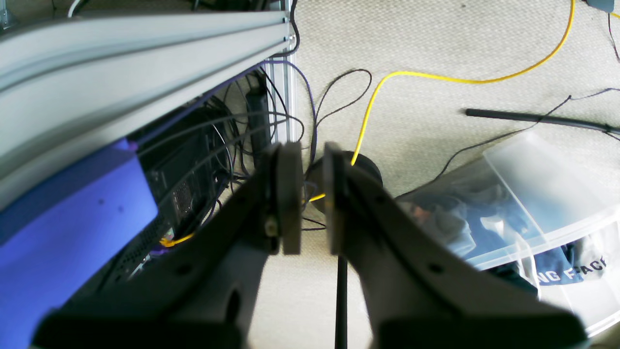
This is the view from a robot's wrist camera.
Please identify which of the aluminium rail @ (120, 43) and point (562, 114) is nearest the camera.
aluminium rail @ (120, 43)

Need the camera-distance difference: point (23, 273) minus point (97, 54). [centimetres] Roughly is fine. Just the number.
-4

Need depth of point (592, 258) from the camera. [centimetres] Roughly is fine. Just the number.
55

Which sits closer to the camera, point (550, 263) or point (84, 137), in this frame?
point (84, 137)

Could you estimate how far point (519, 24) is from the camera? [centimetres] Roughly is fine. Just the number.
52

